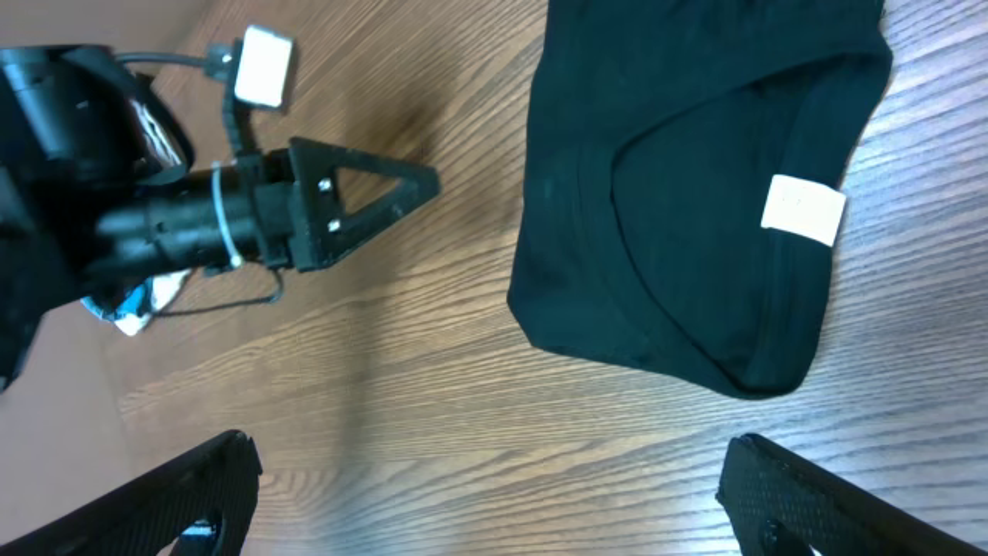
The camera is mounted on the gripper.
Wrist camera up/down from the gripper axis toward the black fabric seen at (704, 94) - Up
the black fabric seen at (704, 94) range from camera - 0.27 m
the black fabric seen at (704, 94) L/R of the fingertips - Right
